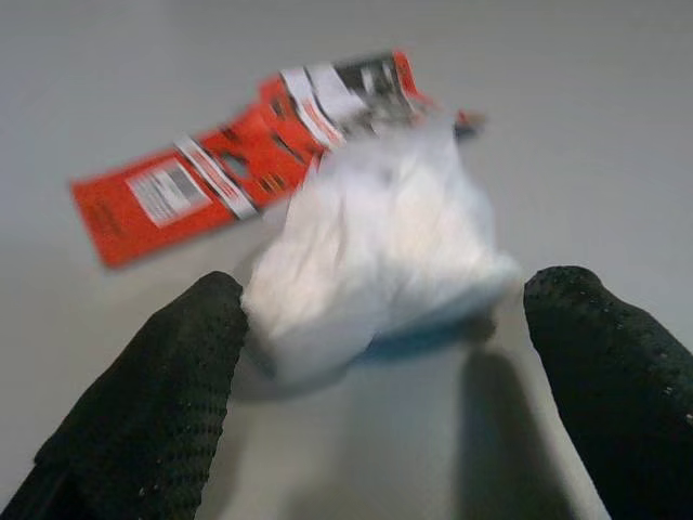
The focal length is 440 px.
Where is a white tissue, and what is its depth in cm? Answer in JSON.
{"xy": [383, 249], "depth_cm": 9.1}
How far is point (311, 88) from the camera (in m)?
0.18
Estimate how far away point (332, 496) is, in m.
0.09
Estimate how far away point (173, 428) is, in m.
0.06
